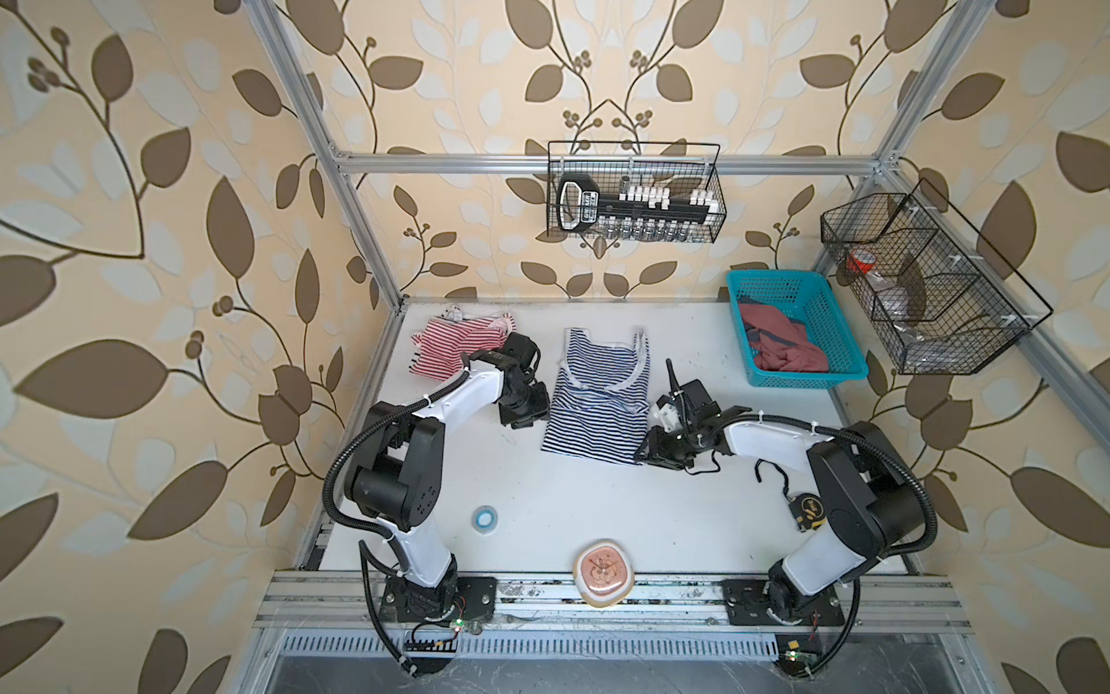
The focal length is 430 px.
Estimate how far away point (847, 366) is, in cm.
99.5
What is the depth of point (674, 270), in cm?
118.9
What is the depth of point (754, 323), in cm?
114.3
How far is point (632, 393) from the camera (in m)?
1.032
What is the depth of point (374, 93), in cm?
84.5
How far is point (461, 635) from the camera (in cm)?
72.6
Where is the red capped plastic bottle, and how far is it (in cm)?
(861, 260), 89.9 cm
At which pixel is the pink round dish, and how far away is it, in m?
(603, 571), 0.760 m
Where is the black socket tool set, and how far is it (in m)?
(637, 213), 0.854 m
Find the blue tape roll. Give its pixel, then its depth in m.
(484, 519), 0.851 m
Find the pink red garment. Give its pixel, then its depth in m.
(806, 356), 1.025 m
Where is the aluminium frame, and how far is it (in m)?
(346, 165), 0.929 m
